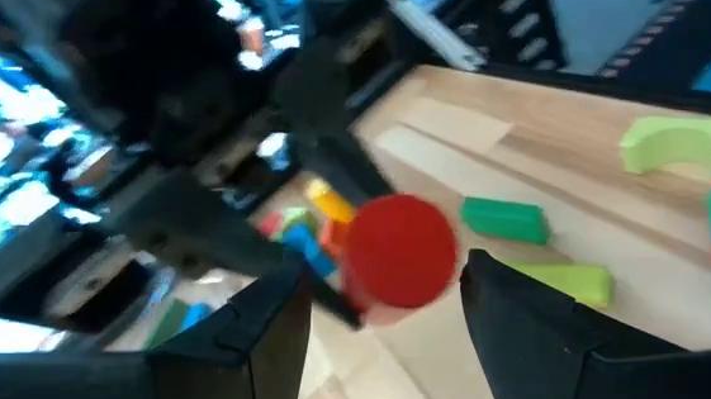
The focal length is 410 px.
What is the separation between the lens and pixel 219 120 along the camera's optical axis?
0.485ft

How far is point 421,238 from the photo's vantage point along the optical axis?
0.102 m

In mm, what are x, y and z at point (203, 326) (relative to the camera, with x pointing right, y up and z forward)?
(-25, -20, 65)

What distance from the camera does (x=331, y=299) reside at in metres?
0.126

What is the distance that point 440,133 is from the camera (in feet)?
1.459

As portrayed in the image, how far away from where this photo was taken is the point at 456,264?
0.330 feet

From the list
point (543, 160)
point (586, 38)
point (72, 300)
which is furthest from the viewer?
point (586, 38)

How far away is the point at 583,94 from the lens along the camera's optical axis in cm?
36.5

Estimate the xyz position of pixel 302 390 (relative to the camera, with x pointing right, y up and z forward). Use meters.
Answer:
(-0.042, -0.150, 0.320)

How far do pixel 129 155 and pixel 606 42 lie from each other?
6.652 ft

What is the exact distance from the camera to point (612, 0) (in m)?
1.869

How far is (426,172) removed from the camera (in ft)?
1.358

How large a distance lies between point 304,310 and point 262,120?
9.0 cm

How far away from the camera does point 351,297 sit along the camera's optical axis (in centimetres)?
11.9

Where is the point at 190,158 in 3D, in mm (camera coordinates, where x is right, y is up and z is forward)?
(-60, 15, 148)

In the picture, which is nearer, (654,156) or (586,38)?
(654,156)

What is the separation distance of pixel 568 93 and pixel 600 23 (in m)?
1.814

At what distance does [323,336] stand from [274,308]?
291mm

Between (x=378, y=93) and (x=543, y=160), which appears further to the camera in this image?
(x=378, y=93)

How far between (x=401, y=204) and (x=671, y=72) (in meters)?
1.730

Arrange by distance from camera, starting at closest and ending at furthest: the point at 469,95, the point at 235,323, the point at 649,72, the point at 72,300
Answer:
the point at 235,323
the point at 72,300
the point at 469,95
the point at 649,72

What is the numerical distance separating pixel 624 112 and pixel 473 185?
0.129m

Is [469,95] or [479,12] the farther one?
[479,12]
